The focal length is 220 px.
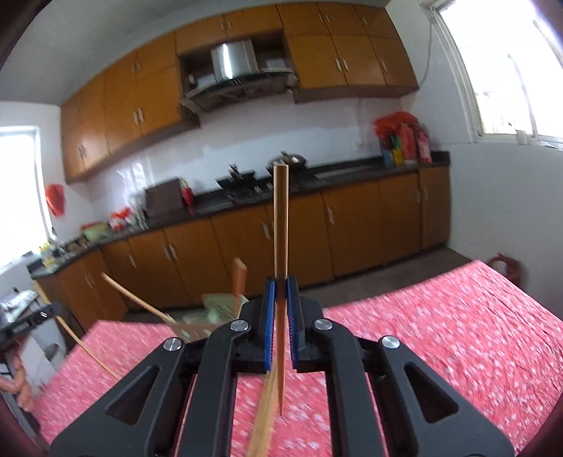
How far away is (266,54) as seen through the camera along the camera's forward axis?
1.562m

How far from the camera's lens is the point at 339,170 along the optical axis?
6.156 ft

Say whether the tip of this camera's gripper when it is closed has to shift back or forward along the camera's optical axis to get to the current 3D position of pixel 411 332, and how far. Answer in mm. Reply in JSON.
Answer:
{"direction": "forward", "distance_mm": 189}

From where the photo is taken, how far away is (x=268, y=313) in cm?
8.7

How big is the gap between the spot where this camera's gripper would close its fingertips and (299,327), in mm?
54

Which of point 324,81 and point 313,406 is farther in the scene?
point 324,81

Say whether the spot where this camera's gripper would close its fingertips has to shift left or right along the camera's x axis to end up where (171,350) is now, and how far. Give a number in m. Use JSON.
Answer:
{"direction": "left", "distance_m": 0.040}

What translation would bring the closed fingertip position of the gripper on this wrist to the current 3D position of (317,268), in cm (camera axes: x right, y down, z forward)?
(26.1, 25.3, 140.3)

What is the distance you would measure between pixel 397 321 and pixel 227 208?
1210 millimetres

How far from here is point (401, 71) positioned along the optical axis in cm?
130.4

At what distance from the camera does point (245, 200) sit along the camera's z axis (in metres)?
1.403

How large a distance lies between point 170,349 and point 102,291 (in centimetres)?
199.8

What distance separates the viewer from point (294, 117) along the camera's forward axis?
1.751 metres

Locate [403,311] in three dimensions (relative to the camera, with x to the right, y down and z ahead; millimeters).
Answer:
(255, 173, 379)

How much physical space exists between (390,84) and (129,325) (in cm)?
219.5

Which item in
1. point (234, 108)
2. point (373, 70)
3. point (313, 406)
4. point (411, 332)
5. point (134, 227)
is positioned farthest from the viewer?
point (234, 108)

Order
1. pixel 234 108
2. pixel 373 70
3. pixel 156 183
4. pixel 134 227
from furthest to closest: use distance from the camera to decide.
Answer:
pixel 156 183 → pixel 234 108 → pixel 134 227 → pixel 373 70

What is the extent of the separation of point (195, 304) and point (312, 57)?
2.162 metres

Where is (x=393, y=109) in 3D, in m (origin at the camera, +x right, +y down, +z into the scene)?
(1.131, -1.198, 1.733)

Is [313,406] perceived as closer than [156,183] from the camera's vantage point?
Yes

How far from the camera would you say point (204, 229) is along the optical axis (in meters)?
1.403

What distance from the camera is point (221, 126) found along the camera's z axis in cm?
174.4

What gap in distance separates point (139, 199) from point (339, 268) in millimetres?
1893

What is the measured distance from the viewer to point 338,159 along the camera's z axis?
1864mm

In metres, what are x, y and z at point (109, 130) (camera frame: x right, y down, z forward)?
(-1.527, -0.873, 1.324)

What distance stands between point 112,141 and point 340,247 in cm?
210.9

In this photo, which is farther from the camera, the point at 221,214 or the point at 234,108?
the point at 234,108
